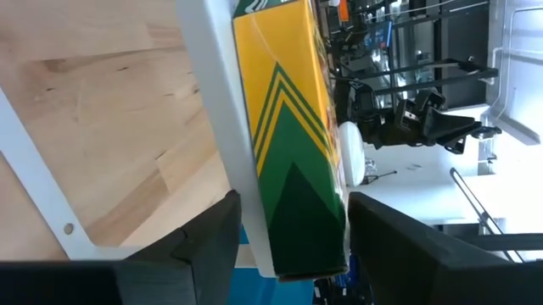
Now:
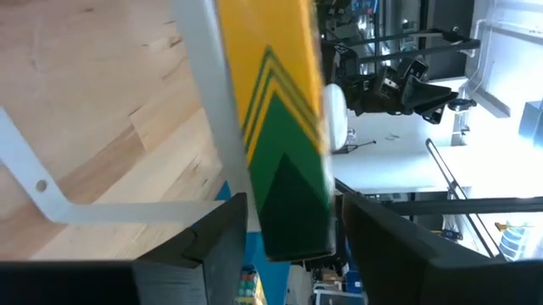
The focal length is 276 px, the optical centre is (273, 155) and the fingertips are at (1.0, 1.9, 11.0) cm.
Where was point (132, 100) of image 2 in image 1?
[158, 145]
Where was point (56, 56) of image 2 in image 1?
[95, 110]
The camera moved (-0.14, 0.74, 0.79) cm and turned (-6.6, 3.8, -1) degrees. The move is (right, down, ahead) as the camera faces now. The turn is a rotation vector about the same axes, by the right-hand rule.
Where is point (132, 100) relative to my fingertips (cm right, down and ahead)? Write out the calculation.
In image 1: (158, 145)
Lens distortion: small
Without the rotation = (158, 145) rotated by (6.6, -3.8, 1) degrees = (135, 110)
Parallax in y = 110 − 100 = 10 px
Pixels from centre = 110 − 155 = -45 px
Depth = (focal length × move down − pixels from centre × move ahead) / parallax = (276 × 0.74 − (-45) × 0.79) / 10 = (204.24 − (-35.55)) / 10 = 239.79 / 10 = 24.0 cm
Right of the camera = (x − centre x) × depth / focal length = (132 − 273) × 24.0 / 276 = -12.3 cm
Down from the camera = (y − centre y) × depth / focal length = (100 − 155) × 24.0 / 276 = -4.8 cm
From the fingertips = (right, down, depth) − fingertips = (-12.3, -4.8, 24.0) − (1.0, 1.9, 11.0) = (-13.3, -6.7, 13.0) cm
Between the fingers? no
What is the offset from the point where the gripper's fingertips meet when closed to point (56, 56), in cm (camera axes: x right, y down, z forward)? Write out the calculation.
In image 1: (95, 110)
Lens distortion: small, but the shift is too small to rely on once the turn is undone
Depth by eye ≈ 17.5 cm
Right of the camera ≈ -14.0 cm
Down from the camera ≈ -6.4 cm
From the fingertips = (right, down, depth) − fingertips = (-14.0, -6.4, 17.5) − (1.0, 1.9, 11.0) = (-15.0, -8.3, 6.5) cm
Between the fingers? no
